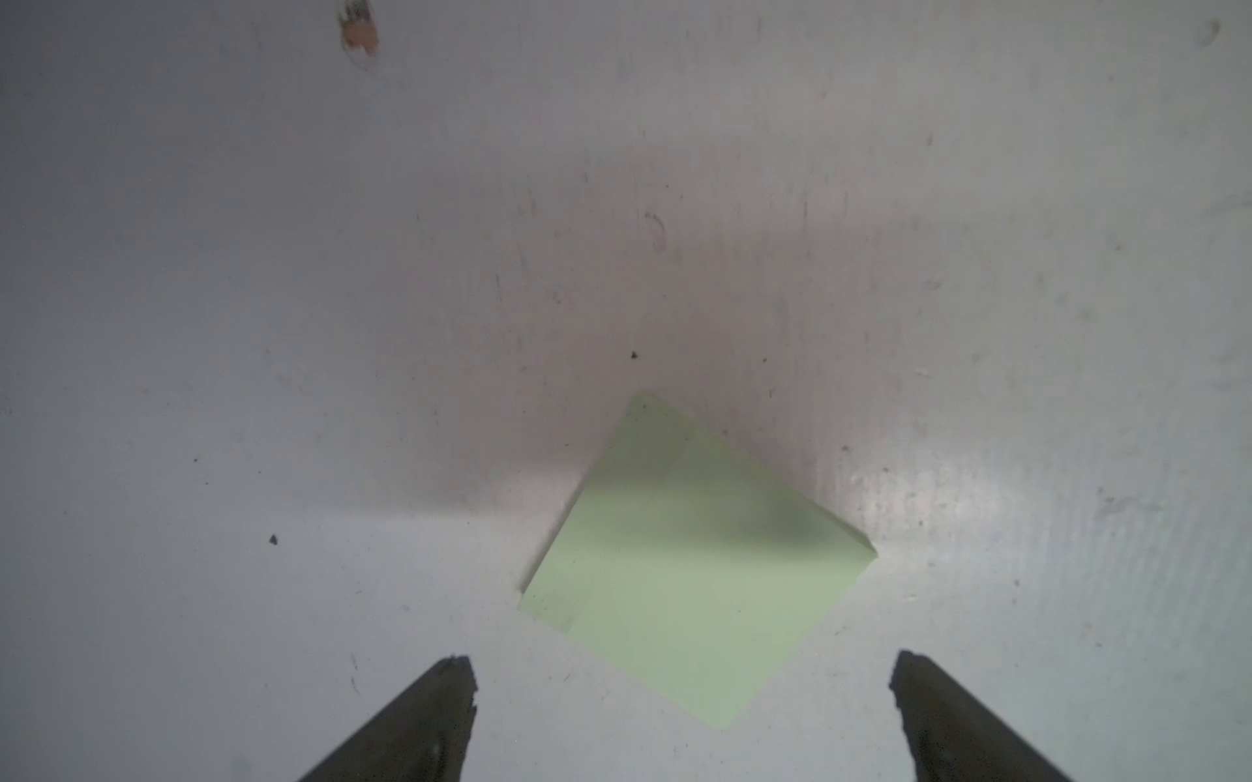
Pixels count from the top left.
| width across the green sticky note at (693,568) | 0.081 m |
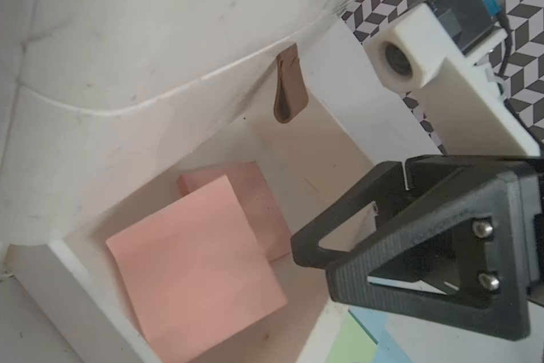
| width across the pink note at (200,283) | 0.083 m |
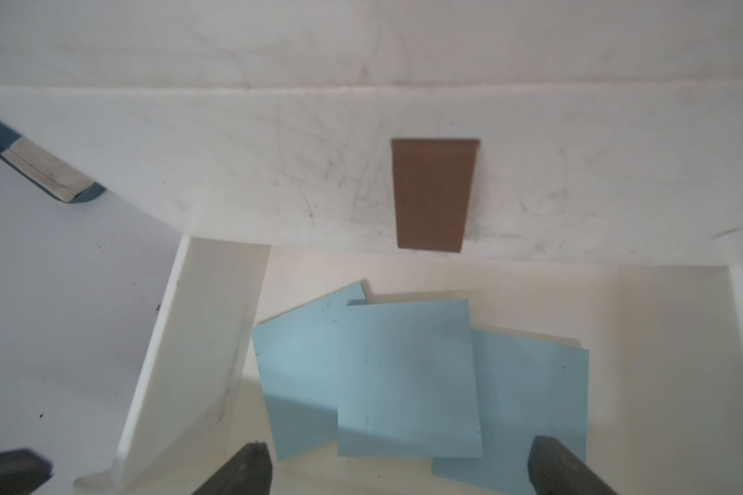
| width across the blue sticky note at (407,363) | 0.076 m |
